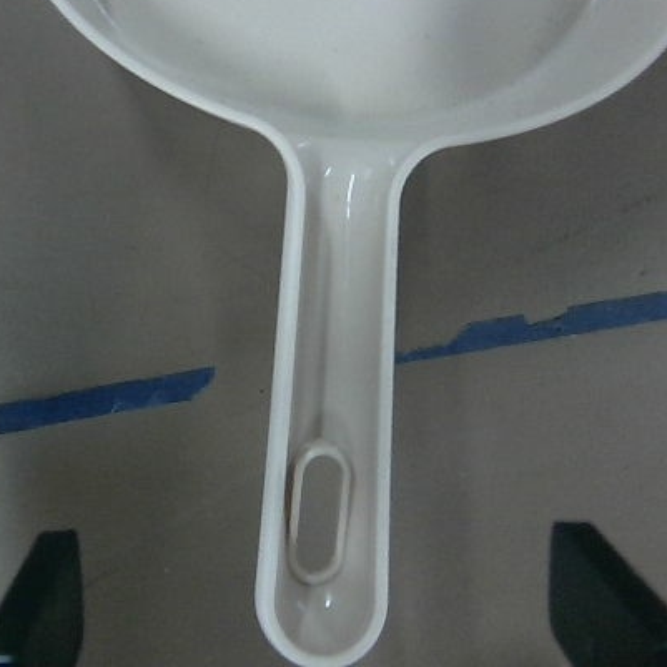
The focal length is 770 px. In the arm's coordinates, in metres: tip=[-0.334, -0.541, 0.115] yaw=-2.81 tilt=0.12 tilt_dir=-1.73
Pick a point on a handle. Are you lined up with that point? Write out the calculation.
Handle: at (301, 559)
Spot straight below the gripper: (294, 504)
Offset right in the image ≈ 0.002 m
Offset up in the image ≈ -0.016 m
Image right, in the arm's axes = (cos(yaw), sin(yaw)) = (cos(-2.81), sin(-2.81)) = (-0.946, -0.326)
Image up, in the arm's axes = (-sin(yaw), cos(yaw)) = (0.326, -0.946)
Move = offset right × image right + offset up × image up = 0.002 × (-0.946, -0.326) + (-0.016) × (0.326, -0.946) = (-0.007, 0.014) m
Target = tip + move = (-0.334, -0.541) + (-0.007, 0.014) = (-0.341, -0.527) m
Distance to move = √((-0.007)² + 0.014²) = 0.016 m
Lined up (within 0.02 m)? 0.016 < 0.02, so yes
